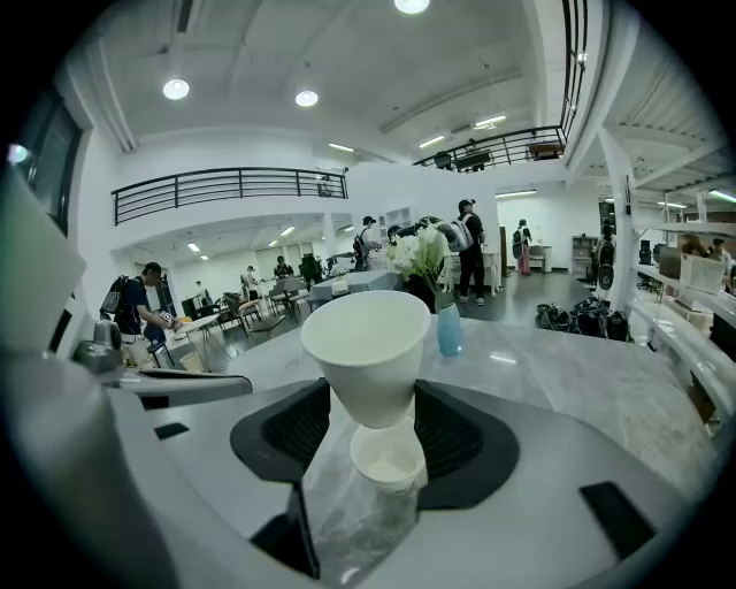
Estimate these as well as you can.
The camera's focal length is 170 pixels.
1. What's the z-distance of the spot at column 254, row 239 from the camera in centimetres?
~444 cm.
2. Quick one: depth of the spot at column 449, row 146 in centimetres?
~502 cm.
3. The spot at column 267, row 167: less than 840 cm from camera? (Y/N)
Y.
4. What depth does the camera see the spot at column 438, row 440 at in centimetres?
~7 cm.
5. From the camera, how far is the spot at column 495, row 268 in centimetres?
~258 cm.
